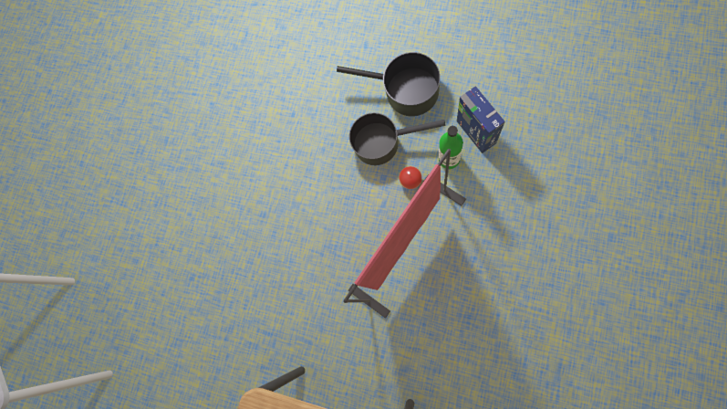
range the box seen at (479, 120) to the pot seen at (407, 82) - 0.4m
lens-to-pot seen at (407, 82) distance - 1.8m
pixel (471, 124) vs pixel (370, 37) farther - Pixel (370, 37)
Euclidean pixel (240, 130)–the bottle seen at (451, 143) - 0.8m
far object pixel (633, 23) vs the bottle seen at (451, 143) - Pixel (633, 23)
depth to the box seen at (479, 120) - 1.5m
pixel (609, 335)-pixel (386, 48) closer to camera - Pixel (609, 335)
pixel (240, 130) camera depth - 1.9m
